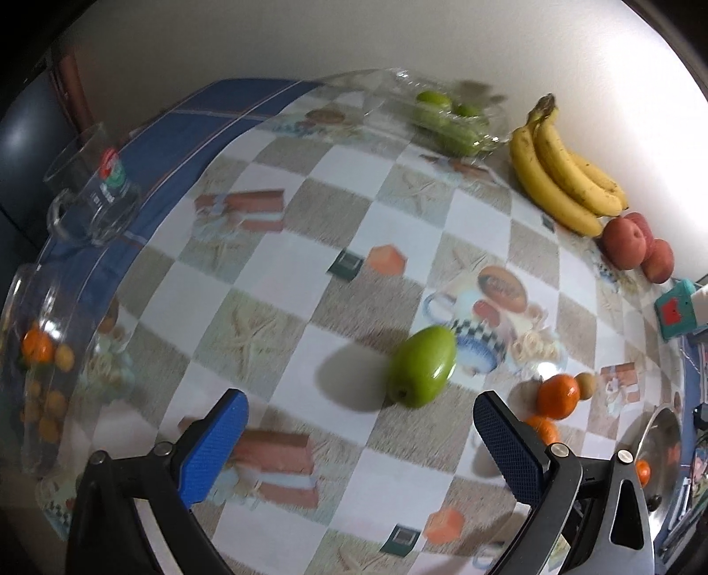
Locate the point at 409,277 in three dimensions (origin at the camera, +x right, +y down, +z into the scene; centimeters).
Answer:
(3.9, -2.6, 20.3)

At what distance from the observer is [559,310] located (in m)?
0.207

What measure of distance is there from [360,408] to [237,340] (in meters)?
0.095

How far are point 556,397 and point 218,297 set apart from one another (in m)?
0.259

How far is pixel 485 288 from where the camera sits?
207 mm

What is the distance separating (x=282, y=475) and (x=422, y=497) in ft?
0.302

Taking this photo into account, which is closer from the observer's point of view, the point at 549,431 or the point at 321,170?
the point at 549,431

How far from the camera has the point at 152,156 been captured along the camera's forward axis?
244 millimetres

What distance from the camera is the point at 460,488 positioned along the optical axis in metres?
0.148

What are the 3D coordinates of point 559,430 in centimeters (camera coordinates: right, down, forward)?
(17.0, 10.1, 16.7)

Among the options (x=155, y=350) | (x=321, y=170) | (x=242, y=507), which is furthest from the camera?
(x=321, y=170)

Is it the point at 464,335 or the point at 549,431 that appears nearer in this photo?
the point at 549,431

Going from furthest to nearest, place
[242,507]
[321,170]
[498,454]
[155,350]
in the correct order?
[321,170] → [155,350] → [242,507] → [498,454]

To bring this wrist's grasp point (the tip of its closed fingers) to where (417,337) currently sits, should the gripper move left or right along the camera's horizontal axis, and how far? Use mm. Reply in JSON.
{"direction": "right", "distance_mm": 35}

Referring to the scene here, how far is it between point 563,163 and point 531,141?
0.155ft

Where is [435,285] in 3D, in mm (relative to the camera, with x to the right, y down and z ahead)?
(59, -20, 203)

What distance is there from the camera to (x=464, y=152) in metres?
0.261

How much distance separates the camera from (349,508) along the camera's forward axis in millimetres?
139

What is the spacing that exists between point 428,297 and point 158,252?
23.6cm

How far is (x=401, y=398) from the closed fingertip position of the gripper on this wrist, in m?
0.035

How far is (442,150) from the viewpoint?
0.277 metres

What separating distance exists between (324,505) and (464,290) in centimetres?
18.6

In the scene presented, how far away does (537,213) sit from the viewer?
252 millimetres

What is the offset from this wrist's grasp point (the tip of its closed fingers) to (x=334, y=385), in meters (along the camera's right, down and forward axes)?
(-0.015, 0.013, 0.039)

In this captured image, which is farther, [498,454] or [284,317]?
[284,317]

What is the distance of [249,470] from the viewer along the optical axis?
14.1 centimetres

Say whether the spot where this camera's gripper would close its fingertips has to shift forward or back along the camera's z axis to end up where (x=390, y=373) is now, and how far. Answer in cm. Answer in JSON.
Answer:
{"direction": "forward", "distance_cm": 2.1}
